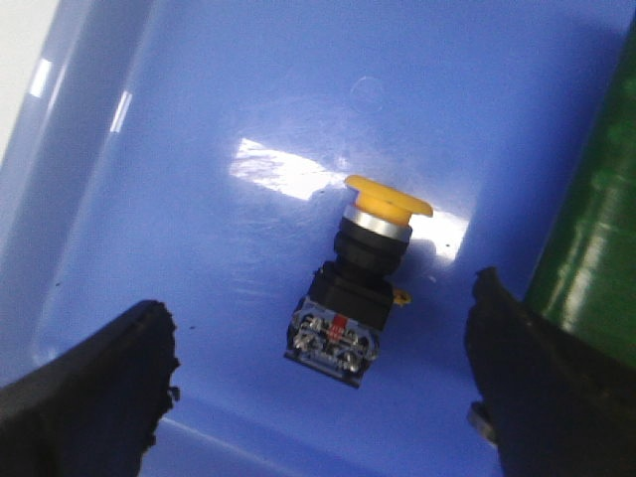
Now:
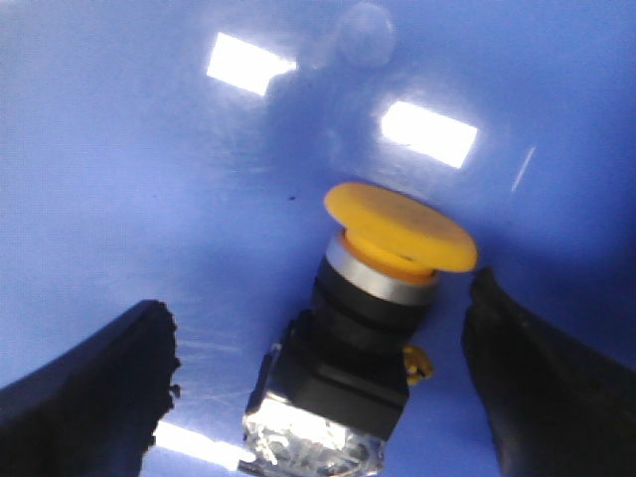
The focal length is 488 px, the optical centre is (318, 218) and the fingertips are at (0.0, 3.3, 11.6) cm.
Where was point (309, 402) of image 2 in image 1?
[331, 304]
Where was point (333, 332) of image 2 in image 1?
[347, 258]
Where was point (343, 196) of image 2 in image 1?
[355, 177]
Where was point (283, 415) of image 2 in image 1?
[316, 313]
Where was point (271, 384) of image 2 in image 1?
[308, 297]
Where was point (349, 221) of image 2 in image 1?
[358, 186]
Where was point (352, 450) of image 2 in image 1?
[359, 341]
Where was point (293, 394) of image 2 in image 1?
[321, 299]
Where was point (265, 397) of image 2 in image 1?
[304, 303]
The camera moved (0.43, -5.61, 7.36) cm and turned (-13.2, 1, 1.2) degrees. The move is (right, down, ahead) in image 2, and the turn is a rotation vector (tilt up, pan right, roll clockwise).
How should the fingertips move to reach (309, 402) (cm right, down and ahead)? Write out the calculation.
Same point in image 1: (331, 304)
Lens distortion: small
Corrected for the turn = (331, 304) rotated by (13.2, -1, -1.2) degrees = (323, 190)
Shift in y = 190 − 402 = -212 px
Pixels from centre = 190 − 218 = -28 px
Depth = (focal length × move down − pixels from centre × move ahead) ÷ shift = (488 × (-5.61) − (-28) × 7.36) ÷ (-212) = (-2737.68 − (-206.08)) ÷ (-212) = -2531.6 ÷ (-212) = 11.9 cm
Right of the camera = (x − centre x) × depth ÷ focal length = (309 − 318) × 11.9 ÷ 488 = -0.2 cm
Down from the camera = (y − centre y) × depth ÷ focal length = (402 − 218) × 11.9 ÷ 488 = 4.5 cm
Offset = (right, down, depth) − fingertips = (-0.2, 4.5, 11.9) − (0.0, 3.3, 11.6) = (-0.2, 1.2, 0.3) cm
Would closing now pinch that exact spot? maybe
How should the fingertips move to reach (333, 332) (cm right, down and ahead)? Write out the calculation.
Same point in image 1: (347, 258)
Lens distortion: small
Corrected for the turn = (347, 258) rotated by (13.2, -1, -1.2) degrees = (338, 144)
Shift in y = 144 − 332 = -188 px
Pixels from centre = 144 − 218 = -74 px
Depth = (focal length × move down − pixels from centre × move ahead) ÷ shift = (488 × (-5.61) − (-74) × 7.36) ÷ (-188) = (-2737.68 − (-544.64)) ÷ (-188) = -2193.04 ÷ (-188) = 11.7 cm
Right of the camera = (x − centre x) × depth ÷ focal length = (333 − 318) × 11.7 ÷ 488 = 0.4 cm
Down from the camera = (y − centre y) × depth ÷ focal length = (332 − 218) × 11.7 ÷ 488 = 2.7 cm
Offset = (right, down, depth) − fingertips = (0.4, 2.7, 11.7) − (0.0, 3.3, 11.6) = (0.4, -0.6, 0.1) cm
Would closing now pinch that exact spot? yes
